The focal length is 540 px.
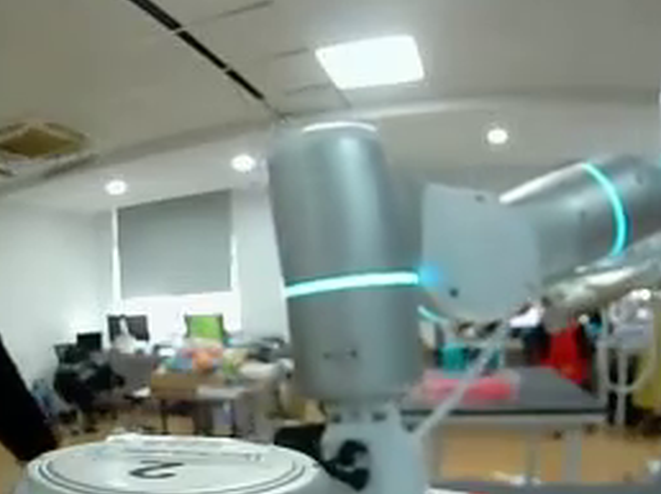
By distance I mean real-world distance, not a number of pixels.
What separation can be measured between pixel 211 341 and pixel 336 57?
1.92 metres

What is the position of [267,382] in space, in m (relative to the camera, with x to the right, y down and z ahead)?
(-0.297, 0.655, 2.558)

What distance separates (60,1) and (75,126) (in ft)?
5.75

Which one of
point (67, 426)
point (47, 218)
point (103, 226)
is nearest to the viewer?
point (67, 426)

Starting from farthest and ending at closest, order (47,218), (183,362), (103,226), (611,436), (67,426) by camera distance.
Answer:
(103,226) > (47,218) > (67,426) > (611,436) > (183,362)

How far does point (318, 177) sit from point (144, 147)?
4499 mm

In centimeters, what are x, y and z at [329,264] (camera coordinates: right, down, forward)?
(-0.1, 1.2, 35.9)

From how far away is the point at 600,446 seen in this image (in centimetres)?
355.7

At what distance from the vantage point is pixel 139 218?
5563mm

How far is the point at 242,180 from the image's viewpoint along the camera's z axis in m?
5.49

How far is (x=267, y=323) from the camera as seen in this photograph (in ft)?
17.36

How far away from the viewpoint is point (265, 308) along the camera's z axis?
531.3 centimetres

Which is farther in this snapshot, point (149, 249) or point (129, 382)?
point (149, 249)

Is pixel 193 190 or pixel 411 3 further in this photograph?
pixel 193 190

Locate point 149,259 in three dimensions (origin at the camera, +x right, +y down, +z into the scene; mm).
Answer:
(-1880, 112, 5482)

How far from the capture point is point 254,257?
5395 millimetres

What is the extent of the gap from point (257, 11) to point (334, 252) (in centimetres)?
270.1

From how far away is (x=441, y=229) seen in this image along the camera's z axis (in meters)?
0.41

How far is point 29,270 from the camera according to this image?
500.3 cm

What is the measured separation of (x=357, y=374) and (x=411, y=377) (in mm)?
43

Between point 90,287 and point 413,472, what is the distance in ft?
19.56

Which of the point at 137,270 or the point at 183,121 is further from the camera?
the point at 137,270

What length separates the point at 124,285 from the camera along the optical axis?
17.953 ft
